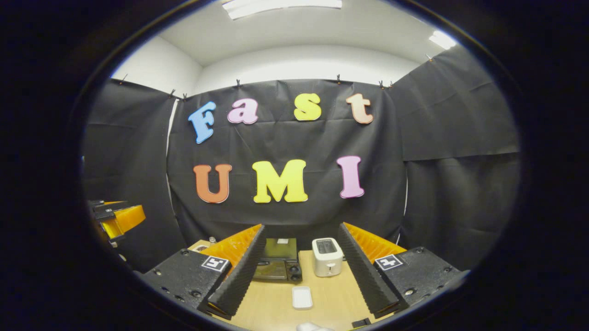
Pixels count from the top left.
What distance is the point at [336, 214] from the camera at (cm)? Leave out the unit. 87.6
Work out how far the toaster at [327, 257] is from the camera's viewpoint. Answer in cm. Leave out the unit. 50.3
Camera distance of the point at [376, 184] (cm)? Leave out the unit. 89.7
The point at [340, 131] is how far from the camera (cm)? Leave out the unit. 93.9
distance the toaster at [327, 257] and the point at [340, 131]
Answer in cm. Leave out the unit. 84.6
Determine whether the point at [317, 109] is located at a distance greater than 69 cm from the camera. Yep.
More than 50 cm between the camera and the point at [361, 65]? Yep.
What's the depth of the point at [252, 69] in this frame (cm)? Leave out the unit. 116.2
